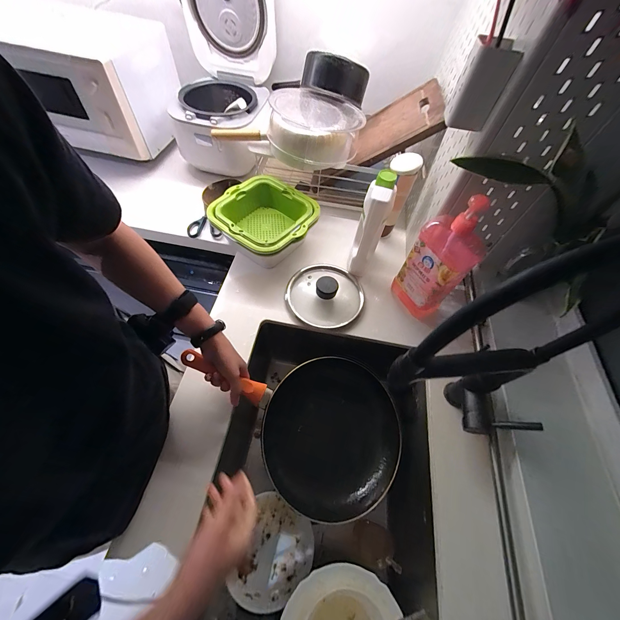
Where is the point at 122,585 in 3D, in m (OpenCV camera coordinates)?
(-0.269, 0.394, 0.385)

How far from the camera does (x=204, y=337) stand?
434mm

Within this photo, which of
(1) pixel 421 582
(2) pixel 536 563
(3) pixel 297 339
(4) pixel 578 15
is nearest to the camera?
(4) pixel 578 15

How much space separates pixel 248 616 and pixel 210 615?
0.078m

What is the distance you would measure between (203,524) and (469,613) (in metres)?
0.514

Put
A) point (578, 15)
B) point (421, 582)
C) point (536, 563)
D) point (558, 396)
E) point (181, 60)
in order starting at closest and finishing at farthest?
point (578, 15), point (536, 563), point (558, 396), point (421, 582), point (181, 60)

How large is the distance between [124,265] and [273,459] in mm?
446

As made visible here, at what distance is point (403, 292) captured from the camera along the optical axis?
25.52 inches

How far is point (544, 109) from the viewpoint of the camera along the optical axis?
0.408 meters

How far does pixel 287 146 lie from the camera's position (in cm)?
69.6

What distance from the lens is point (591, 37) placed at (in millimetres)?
345

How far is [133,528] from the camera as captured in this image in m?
0.406

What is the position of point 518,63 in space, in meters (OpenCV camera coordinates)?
(0.305, -0.360, 0.393)

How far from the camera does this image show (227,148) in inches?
30.12

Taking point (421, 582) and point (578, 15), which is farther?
point (421, 582)

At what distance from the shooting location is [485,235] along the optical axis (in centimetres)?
60.5

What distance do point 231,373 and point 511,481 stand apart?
50.3 cm

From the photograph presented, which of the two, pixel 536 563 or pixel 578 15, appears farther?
pixel 536 563

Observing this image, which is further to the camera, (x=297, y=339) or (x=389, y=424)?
(x=297, y=339)

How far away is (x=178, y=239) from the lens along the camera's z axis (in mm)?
760

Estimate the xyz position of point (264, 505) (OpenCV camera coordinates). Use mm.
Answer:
(-106, 451, 619)

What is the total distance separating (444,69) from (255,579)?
4.358 ft

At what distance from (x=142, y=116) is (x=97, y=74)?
151 millimetres
